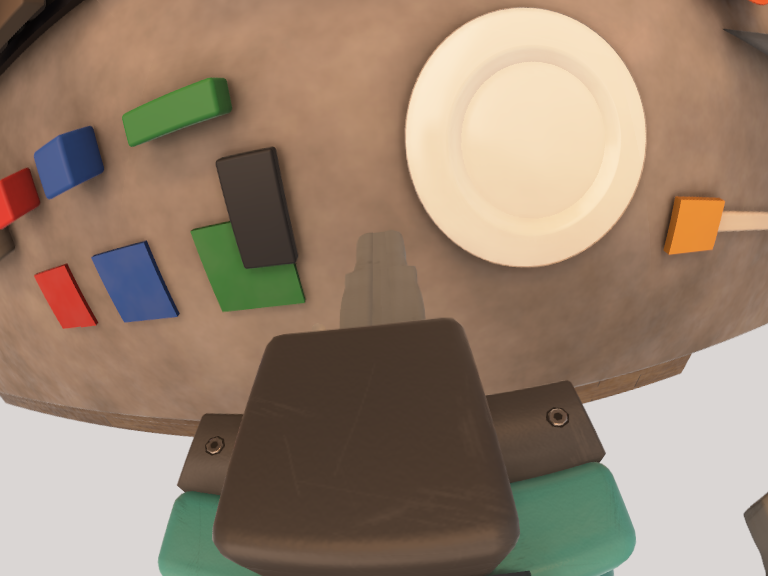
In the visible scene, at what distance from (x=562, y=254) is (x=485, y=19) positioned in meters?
0.209

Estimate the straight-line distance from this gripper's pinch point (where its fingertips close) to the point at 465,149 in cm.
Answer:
13.0

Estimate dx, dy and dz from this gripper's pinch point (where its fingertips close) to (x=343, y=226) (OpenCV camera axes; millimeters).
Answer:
(-33, -31, 113)

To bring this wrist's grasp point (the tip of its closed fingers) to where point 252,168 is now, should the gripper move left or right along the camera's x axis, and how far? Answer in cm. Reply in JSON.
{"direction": "left", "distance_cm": 9.9}

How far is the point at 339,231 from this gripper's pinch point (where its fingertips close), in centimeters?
12.4

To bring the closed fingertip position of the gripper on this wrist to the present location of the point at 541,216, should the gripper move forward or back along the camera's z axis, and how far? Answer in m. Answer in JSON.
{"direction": "forward", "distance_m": 0.103}

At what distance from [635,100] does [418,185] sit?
0.685 ft

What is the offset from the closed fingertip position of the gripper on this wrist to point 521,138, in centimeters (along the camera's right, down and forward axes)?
(10.9, -9.7, 6.8)

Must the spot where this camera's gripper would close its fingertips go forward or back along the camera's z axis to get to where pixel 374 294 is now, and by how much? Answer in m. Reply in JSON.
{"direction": "back", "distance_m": 0.050}

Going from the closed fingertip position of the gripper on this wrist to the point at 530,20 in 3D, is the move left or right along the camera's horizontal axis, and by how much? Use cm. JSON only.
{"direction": "right", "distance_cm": 10.7}

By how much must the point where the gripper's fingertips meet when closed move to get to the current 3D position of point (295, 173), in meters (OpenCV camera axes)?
(-0.069, -0.071, 0.087)

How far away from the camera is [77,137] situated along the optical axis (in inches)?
7.51

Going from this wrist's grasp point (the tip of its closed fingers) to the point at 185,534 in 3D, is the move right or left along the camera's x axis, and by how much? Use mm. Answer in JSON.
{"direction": "left", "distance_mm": 33}

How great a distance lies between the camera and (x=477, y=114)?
0.226 meters

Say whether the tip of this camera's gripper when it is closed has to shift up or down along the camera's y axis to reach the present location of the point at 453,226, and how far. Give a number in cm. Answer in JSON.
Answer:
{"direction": "up", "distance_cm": 2.9}

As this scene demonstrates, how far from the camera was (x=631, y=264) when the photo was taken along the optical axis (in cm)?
30.4

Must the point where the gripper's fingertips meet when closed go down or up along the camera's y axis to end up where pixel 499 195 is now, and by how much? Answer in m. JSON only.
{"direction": "up", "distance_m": 0.056}

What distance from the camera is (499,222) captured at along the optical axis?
26.9 centimetres

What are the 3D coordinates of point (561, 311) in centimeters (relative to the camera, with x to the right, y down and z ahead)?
(19.2, 2.5, 33.5)

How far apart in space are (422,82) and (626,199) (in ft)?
0.690
